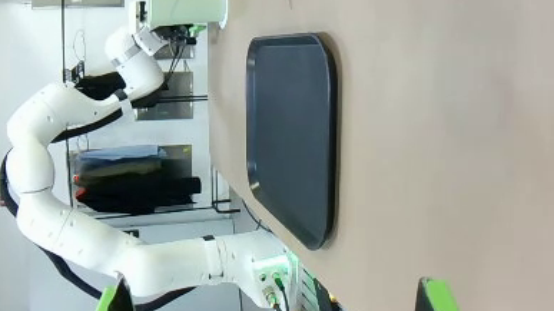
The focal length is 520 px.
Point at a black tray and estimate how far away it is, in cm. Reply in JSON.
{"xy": [292, 78], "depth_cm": 68.4}
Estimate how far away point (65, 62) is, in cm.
415.4
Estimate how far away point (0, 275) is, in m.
4.317
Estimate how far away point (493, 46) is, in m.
0.325
